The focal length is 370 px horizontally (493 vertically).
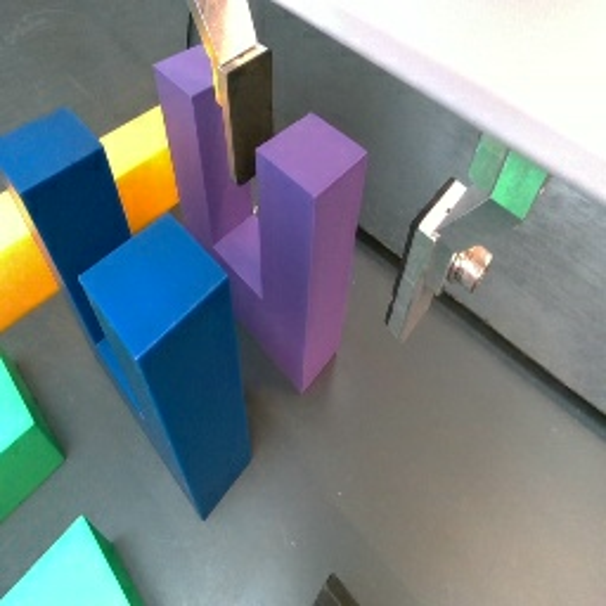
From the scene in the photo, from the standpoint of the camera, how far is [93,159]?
0.437ft

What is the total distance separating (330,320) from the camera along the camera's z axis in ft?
0.61

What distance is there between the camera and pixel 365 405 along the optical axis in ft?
0.66

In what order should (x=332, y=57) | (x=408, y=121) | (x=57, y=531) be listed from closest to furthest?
(x=57, y=531), (x=408, y=121), (x=332, y=57)

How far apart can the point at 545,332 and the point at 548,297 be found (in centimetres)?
1.5

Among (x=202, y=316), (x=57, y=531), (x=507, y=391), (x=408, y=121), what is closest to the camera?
(x=202, y=316)

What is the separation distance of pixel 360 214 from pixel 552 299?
0.12 m

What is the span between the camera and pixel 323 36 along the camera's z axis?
0.27 meters

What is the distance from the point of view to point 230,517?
0.17 meters

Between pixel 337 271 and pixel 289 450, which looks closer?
pixel 337 271

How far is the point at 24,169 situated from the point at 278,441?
13.6cm

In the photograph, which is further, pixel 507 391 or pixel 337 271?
pixel 507 391

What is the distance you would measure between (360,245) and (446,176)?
0.06 metres

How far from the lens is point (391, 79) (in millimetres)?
249

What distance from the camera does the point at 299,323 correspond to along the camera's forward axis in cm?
16.9

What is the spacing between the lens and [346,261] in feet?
0.55

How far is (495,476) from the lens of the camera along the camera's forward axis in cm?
18.4

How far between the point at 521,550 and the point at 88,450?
0.684 ft

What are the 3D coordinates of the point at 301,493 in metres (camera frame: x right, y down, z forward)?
(0.003, 0.067, 0.176)

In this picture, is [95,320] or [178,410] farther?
[95,320]

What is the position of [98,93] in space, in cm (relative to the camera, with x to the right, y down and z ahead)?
(-15.5, -12.5, 28.9)

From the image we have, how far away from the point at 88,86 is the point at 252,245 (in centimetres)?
18.9

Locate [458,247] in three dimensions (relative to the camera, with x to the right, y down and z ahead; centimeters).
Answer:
(4.7, -1.3, 10.7)
